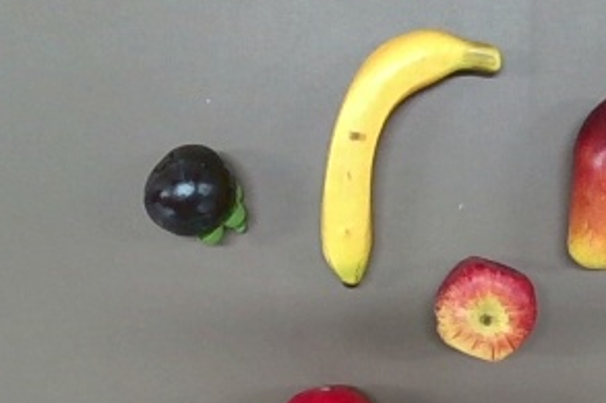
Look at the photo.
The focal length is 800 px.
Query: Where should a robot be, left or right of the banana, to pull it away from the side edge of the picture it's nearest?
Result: Left
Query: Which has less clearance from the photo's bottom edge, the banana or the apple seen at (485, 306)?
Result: The apple
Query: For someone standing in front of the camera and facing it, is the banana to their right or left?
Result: Left
